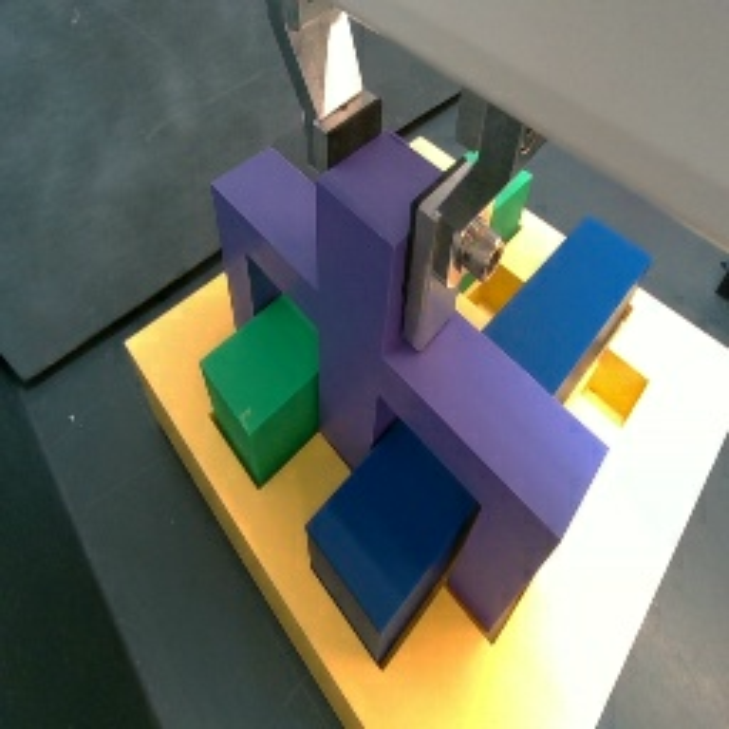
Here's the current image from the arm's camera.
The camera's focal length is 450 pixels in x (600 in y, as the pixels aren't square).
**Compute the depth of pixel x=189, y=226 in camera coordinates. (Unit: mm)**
323

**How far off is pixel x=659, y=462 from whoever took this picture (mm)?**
197

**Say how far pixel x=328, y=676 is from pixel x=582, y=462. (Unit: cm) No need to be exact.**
10

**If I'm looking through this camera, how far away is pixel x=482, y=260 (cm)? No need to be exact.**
11

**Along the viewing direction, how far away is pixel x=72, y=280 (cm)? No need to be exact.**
29

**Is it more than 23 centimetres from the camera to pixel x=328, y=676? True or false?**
False

